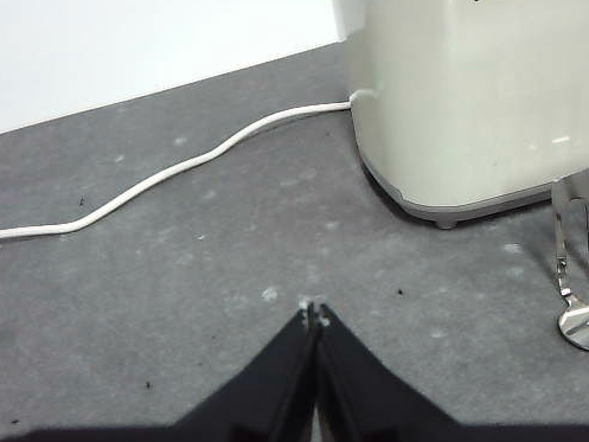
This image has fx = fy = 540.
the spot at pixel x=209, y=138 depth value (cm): 56.3
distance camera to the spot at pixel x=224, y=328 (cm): 31.4
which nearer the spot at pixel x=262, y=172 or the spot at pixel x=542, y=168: spot at pixel x=542, y=168
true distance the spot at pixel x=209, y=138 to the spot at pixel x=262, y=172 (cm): 12.0
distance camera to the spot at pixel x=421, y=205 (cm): 33.0
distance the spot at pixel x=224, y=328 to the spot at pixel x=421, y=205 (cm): 14.0
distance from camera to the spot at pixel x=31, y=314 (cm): 37.2
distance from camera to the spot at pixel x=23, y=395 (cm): 31.0
